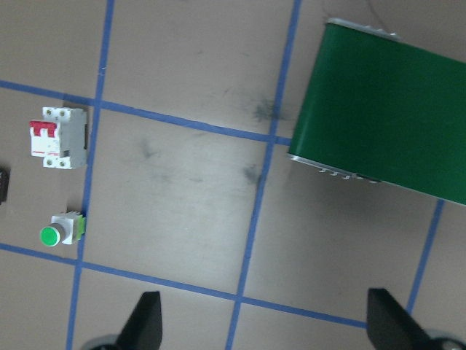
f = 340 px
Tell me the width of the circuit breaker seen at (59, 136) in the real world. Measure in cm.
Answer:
7.0
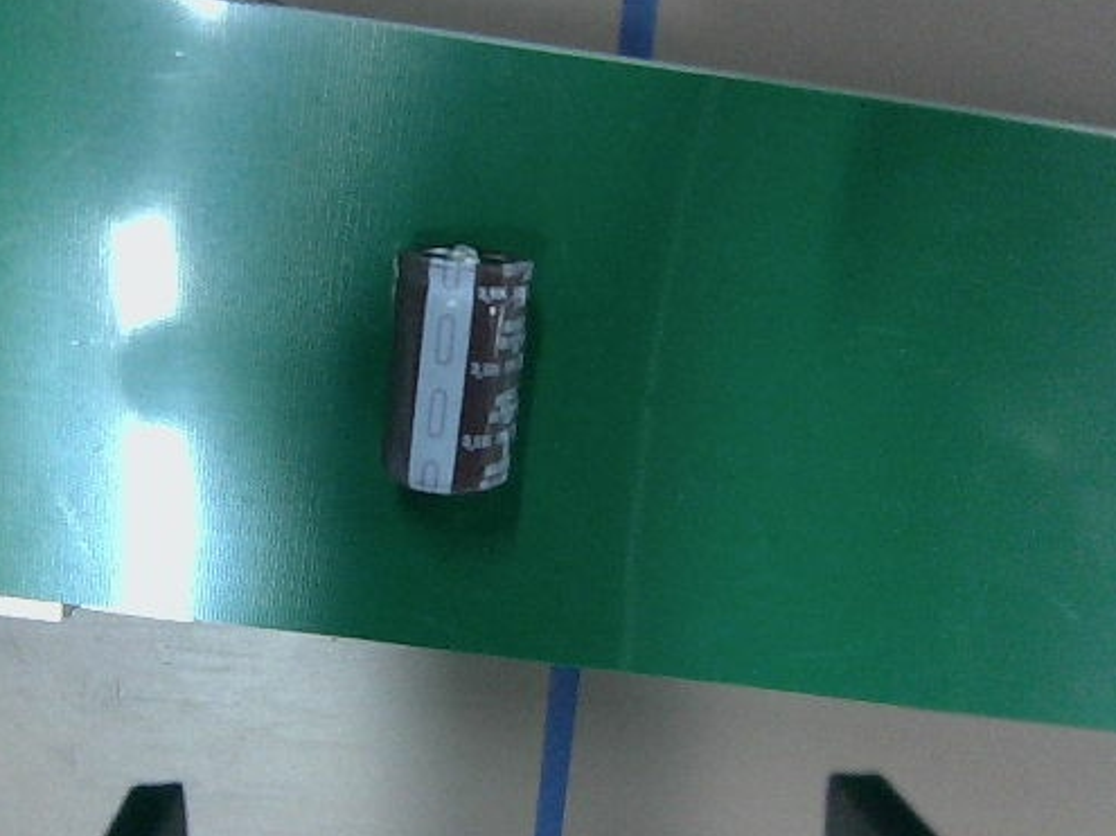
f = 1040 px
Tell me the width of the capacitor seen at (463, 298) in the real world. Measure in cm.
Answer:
2.9
